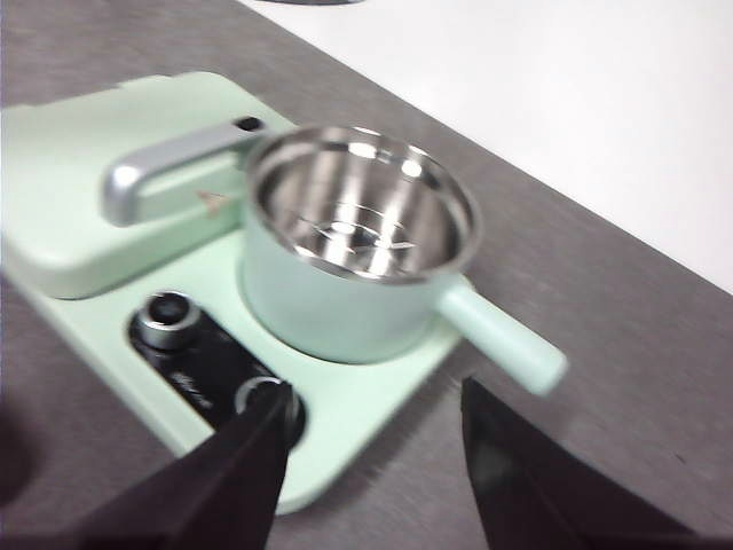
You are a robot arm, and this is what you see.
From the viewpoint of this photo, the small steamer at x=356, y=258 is 382 mm away.
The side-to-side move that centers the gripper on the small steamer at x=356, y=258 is 15 mm to the left.
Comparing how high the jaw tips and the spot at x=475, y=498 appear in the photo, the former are higher.
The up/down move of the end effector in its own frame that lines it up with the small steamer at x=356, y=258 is 56 mm down.
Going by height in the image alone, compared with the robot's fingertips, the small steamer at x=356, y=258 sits higher.
